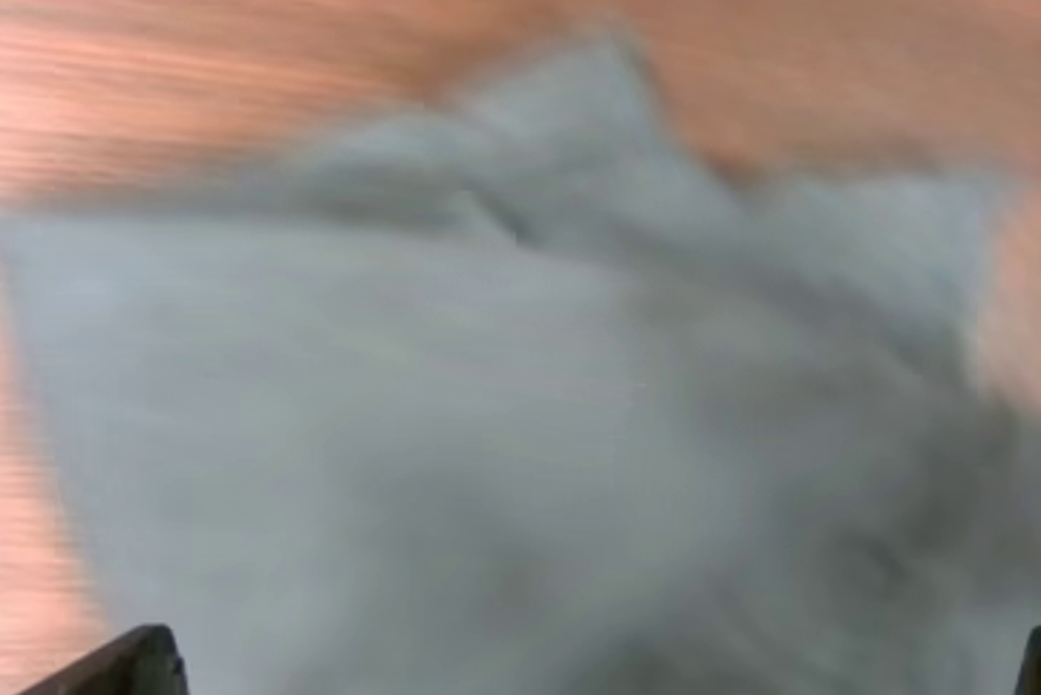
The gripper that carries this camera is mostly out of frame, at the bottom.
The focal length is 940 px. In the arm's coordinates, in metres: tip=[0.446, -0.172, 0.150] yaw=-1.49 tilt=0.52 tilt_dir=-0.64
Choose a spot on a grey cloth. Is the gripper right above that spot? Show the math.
Grey cloth: at (592, 532)
Spot straight below the gripper: (390, 431)
Error right in the image ≈ 0.057 m
Error up in the image ≈ -0.033 m
Image right, in the arm's axes = (cos(yaw), sin(yaw)) = (cos(-1.49), sin(-1.49)) = (0.081, -0.997)
Image up, in the arm's axes = (-sin(yaw), cos(yaw)) = (0.997, 0.081)
Move = error right × image right + error up × image up = 0.057 × (0.081, -0.997) + (-0.033) × (0.997, 0.081) = (-0.028, -0.060) m
Goal = tip + move = (0.446, -0.172) + (-0.028, -0.060) = (0.418, -0.232) m
Length of the move = √((-0.028)² + (-0.060)²) = 0.066 m
Lined up (within 0.02 m)? 0.066 ≥ 0.02, so no
